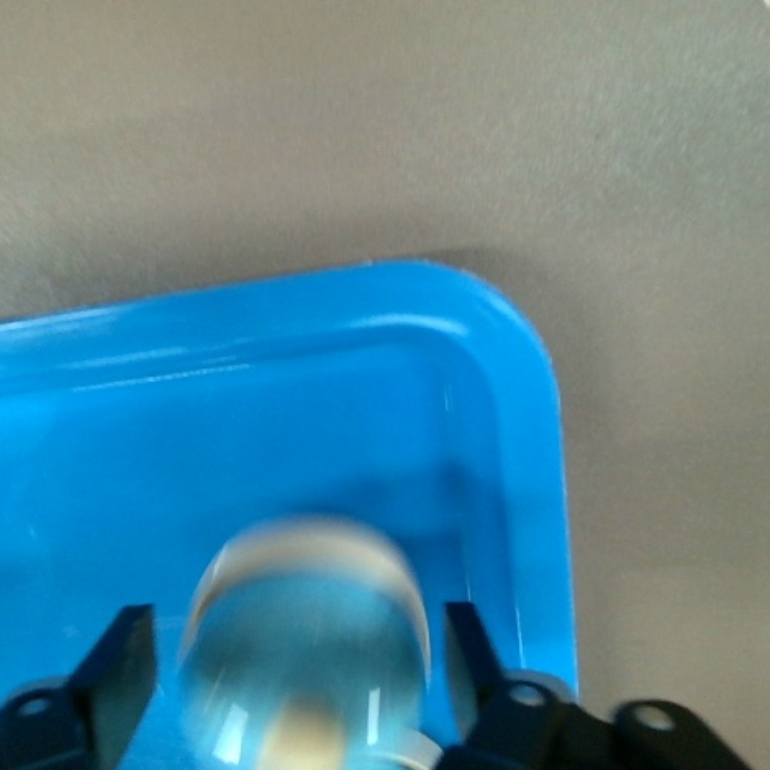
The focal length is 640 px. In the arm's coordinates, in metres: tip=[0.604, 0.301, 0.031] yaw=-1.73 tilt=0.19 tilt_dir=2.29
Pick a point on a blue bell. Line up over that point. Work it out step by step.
Blue bell: at (305, 629)
Where the gripper would land: (297, 626)
Offset right in the picture ≈ 0.005 m
Offset up in the picture ≈ 0.011 m
Picture right, in the arm's axes = (cos(yaw), sin(yaw)) = (cos(-1.73), sin(-1.73)) = (-0.159, -0.987)
Picture up, in the arm's axes = (-sin(yaw), cos(yaw)) = (0.987, -0.159)
Move = offset right * picture right + offset up * picture up = 0.005 * (-0.159, -0.987) + 0.011 * (0.987, -0.159) = (0.010, -0.007) m
Goal = tip + move = (0.604, 0.301) + (0.010, -0.007) = (0.614, 0.294) m
Length of the move = sqrt(0.010^2 + (-0.007)^2) = 0.012 m
Already lined up (within 0.02 m)? 0.012 < 0.02, so yes
